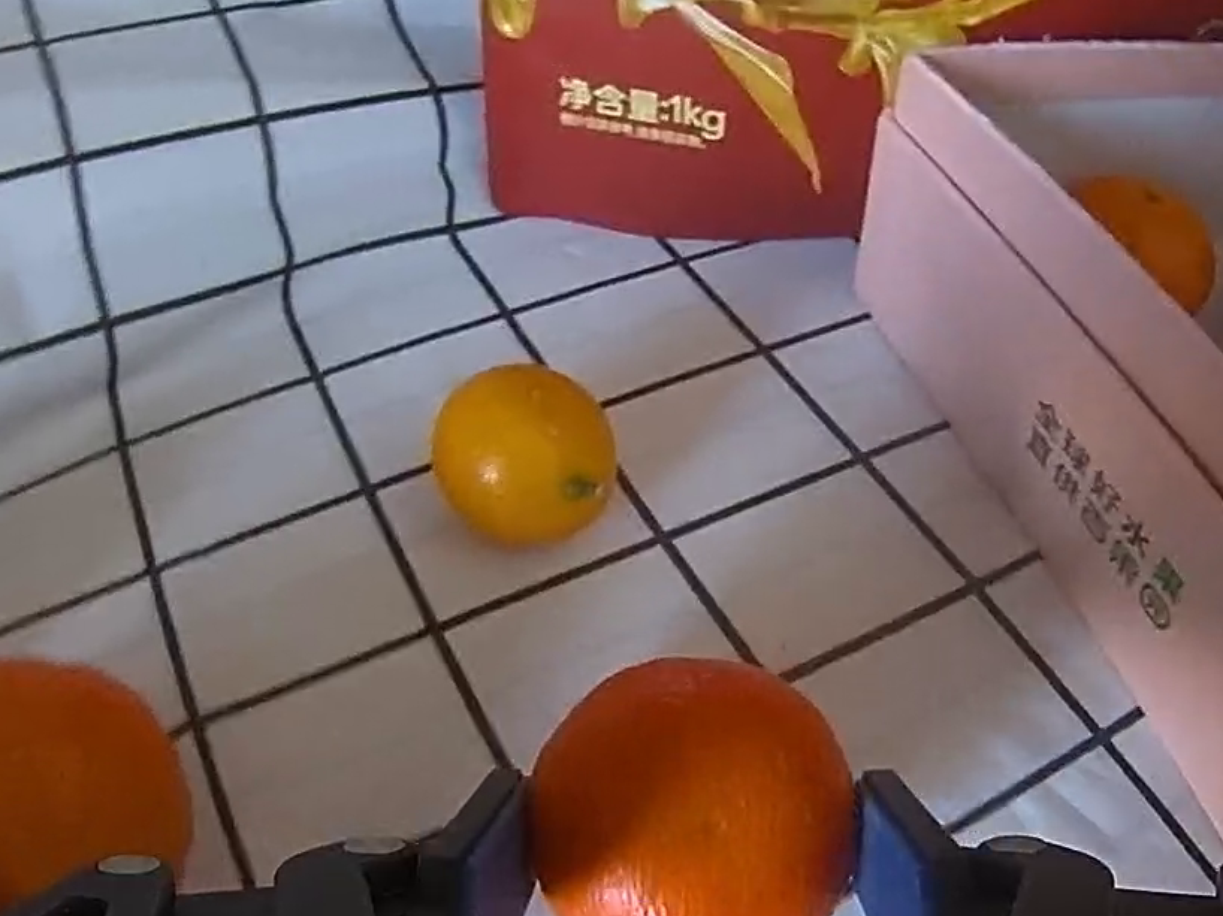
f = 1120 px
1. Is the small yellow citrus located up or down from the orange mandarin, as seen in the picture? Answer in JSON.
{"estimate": "up"}
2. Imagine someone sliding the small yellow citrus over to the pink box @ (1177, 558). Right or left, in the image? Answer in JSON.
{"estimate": "right"}
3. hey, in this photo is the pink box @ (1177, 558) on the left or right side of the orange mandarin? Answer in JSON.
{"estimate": "right"}
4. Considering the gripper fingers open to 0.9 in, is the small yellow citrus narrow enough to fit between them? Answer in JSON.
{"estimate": false}
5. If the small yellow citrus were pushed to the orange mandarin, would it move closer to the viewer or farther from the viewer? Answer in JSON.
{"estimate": "closer"}
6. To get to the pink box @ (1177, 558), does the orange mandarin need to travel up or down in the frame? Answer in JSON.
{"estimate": "up"}
